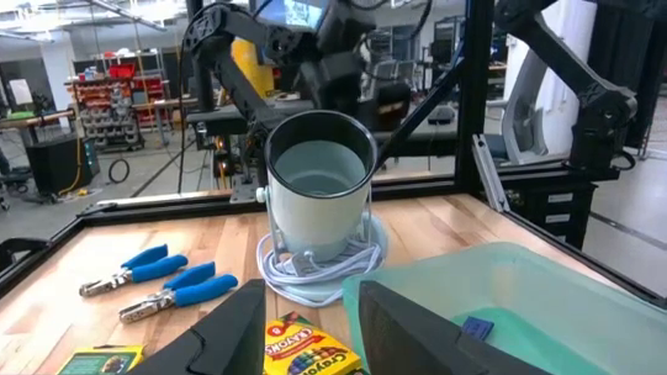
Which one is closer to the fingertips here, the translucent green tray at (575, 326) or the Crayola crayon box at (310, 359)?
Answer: the Crayola crayon box
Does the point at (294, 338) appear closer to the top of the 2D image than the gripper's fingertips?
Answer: no
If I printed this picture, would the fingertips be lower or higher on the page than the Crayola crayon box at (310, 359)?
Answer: higher
